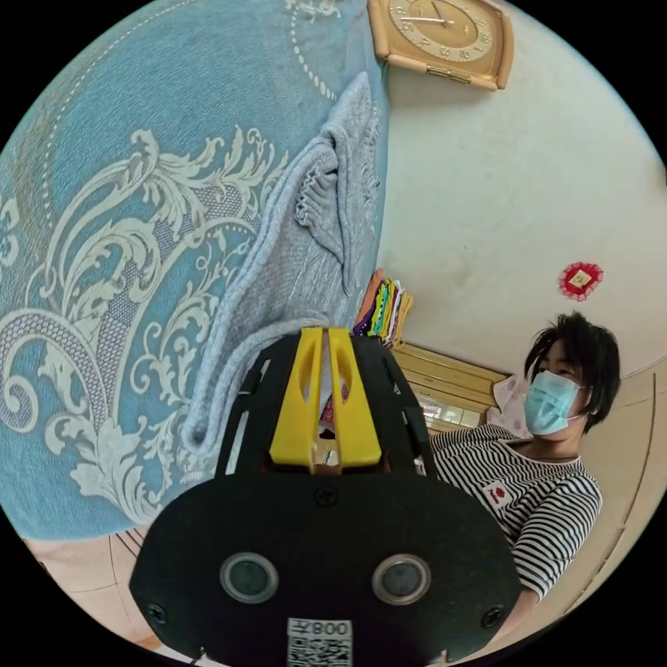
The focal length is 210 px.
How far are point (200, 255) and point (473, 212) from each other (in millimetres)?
1138

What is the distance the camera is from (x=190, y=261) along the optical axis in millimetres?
149

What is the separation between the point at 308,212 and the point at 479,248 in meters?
1.14

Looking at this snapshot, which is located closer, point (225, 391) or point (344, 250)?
point (225, 391)

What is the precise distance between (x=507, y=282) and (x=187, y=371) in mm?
1591

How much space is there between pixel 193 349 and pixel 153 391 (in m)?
0.06

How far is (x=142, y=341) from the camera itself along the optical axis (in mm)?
122

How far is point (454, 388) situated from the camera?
7.295 feet

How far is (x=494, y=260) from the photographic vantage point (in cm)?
98.5

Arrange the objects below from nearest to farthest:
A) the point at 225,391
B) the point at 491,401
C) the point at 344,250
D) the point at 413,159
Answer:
the point at 225,391 < the point at 344,250 < the point at 413,159 < the point at 491,401

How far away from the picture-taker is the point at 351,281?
648 mm

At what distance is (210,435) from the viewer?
0.21 m

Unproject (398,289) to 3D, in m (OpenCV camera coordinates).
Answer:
(0.434, -0.293, 1.358)

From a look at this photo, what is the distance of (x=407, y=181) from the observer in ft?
2.60

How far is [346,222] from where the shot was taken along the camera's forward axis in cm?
40.3

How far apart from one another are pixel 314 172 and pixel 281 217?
8.9cm

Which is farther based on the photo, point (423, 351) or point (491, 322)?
point (423, 351)

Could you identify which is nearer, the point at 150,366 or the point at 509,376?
the point at 150,366

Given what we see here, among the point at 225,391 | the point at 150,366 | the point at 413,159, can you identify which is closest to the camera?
the point at 150,366

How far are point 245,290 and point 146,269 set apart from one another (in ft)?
0.37

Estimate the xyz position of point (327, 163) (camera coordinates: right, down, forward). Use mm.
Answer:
(-7, -248, 251)

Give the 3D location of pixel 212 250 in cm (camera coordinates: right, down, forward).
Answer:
(-11.1, -7.8, 16.8)

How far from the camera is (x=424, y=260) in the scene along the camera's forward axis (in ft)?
4.00
